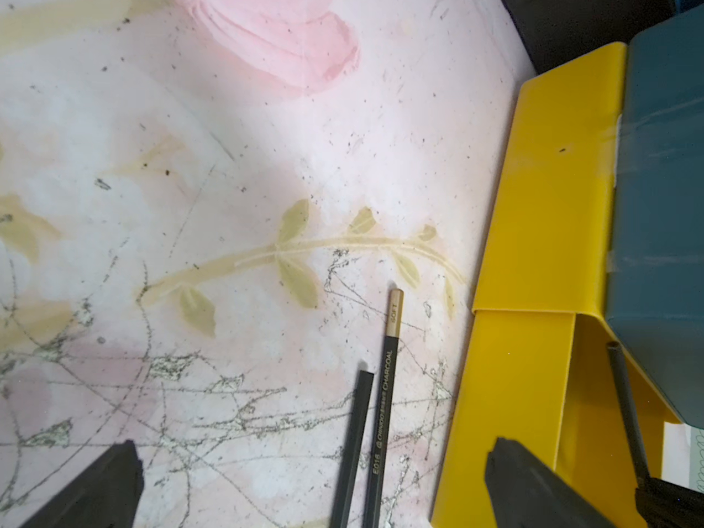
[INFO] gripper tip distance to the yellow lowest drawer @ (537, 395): 6 inches
